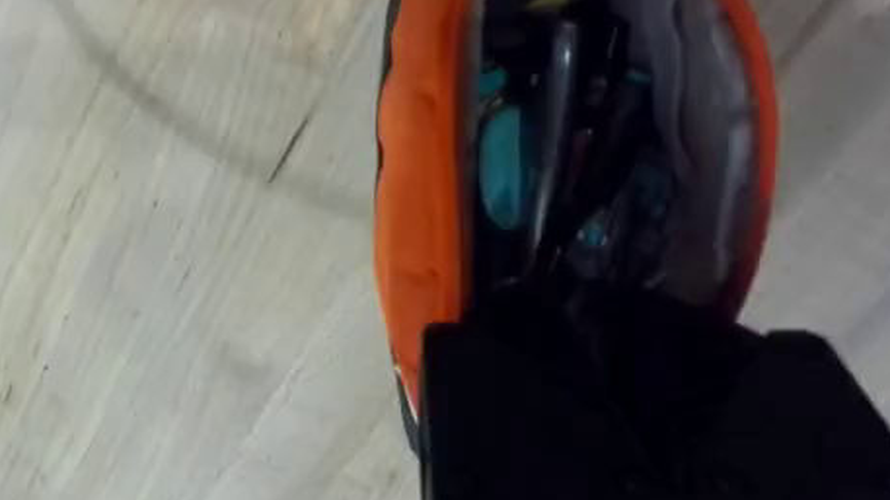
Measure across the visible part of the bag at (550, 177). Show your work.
Real size: about 10.9 cm
Edges: (379, 174), (773, 182)
Apparent size = sqrt((773 - 379)^2 + (182 - 174)^2) = 394 px
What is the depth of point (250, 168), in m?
0.264
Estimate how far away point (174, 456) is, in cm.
33.0
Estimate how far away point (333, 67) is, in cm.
24.7
